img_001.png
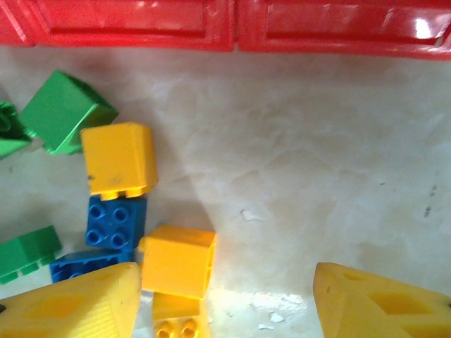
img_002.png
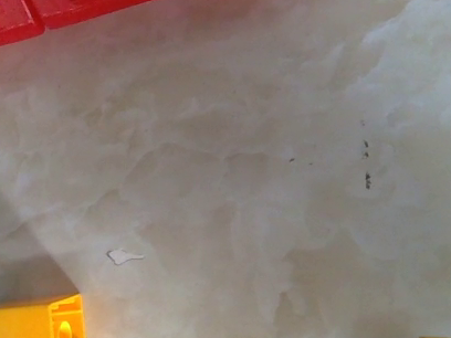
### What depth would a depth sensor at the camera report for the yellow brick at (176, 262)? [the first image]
Around 159 millimetres

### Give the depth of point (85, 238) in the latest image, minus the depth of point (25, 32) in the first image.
40 millimetres

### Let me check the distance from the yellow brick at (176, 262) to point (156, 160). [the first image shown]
Around 70 millimetres

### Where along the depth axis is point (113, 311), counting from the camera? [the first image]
Around 73 millimetres

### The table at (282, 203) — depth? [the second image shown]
Around 193 millimetres

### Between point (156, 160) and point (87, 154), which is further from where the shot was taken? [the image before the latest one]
Point (156, 160)

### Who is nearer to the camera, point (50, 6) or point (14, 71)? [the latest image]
Point (50, 6)

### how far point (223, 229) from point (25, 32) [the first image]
Around 166 millimetres

